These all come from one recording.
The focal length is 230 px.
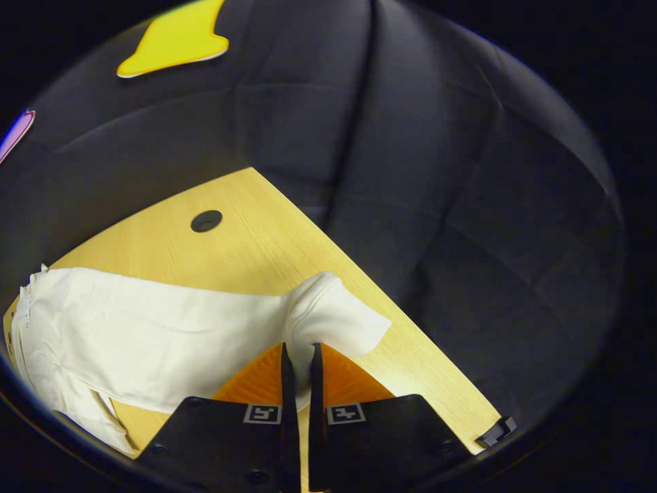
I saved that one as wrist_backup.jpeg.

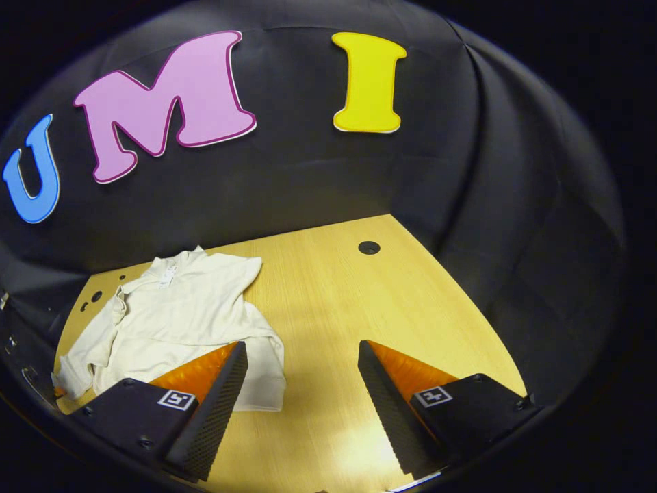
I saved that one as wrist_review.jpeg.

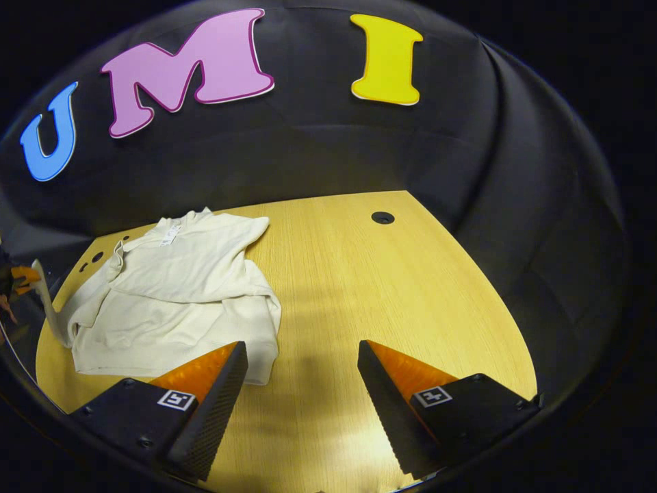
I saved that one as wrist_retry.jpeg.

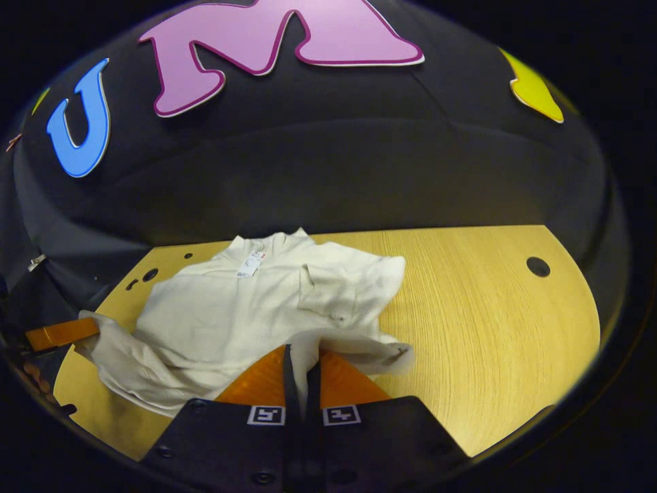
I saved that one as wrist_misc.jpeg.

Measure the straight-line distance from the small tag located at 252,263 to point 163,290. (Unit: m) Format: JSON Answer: {"result_m": 0.180}
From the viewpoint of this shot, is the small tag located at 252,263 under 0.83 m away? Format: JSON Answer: {"result": true}
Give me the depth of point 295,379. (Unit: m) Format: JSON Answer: {"result_m": 0.089}
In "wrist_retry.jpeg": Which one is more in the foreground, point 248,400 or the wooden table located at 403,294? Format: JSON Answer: {"result": "point 248,400"}
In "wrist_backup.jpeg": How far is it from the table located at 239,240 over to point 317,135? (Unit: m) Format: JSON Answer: {"result_m": 0.332}
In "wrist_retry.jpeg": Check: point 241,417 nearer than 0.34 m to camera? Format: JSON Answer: {"result": true}
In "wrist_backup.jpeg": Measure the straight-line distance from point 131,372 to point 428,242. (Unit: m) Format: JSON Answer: {"result_m": 0.670}
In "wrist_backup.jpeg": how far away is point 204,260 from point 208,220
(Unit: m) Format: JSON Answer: {"result_m": 0.090}
